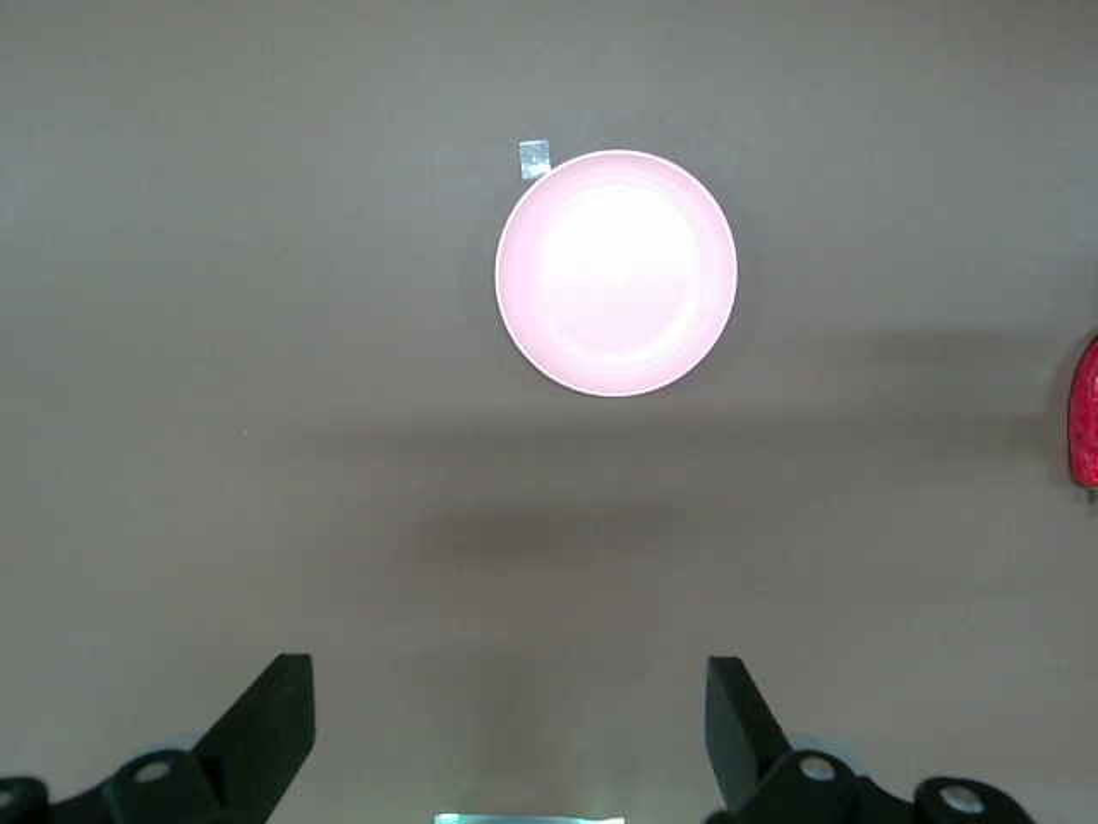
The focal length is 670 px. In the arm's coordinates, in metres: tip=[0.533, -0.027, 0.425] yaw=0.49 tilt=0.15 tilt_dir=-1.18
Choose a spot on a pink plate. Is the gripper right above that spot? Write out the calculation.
Pink plate: at (616, 272)
Spot straight below the gripper: (549, 375)
Gap right in the picture ~ 0.059 m
Gap up in the picture ~ 0.087 m
Picture right, in the arm's axes = (cos(yaw), sin(yaw)) = (cos(0.49), sin(0.49)) = (0.882, 0.471)
Picture up, in the arm's axes = (-sin(yaw), cos(yaw)) = (-0.471, 0.882)
Move = gap right * picture right + gap up * picture up = 0.059 * (0.882, 0.471) + 0.087 * (-0.471, 0.882) = (0.011, 0.105) m
Target = tip + move = (0.533, -0.027) + (0.011, 0.105) = (0.544, 0.078) m
Distance to move = sqrt(0.011**2 + 0.105**2) = 0.106 m
Lined up (within 0.02 m)? 0.106 >= 0.02, so no
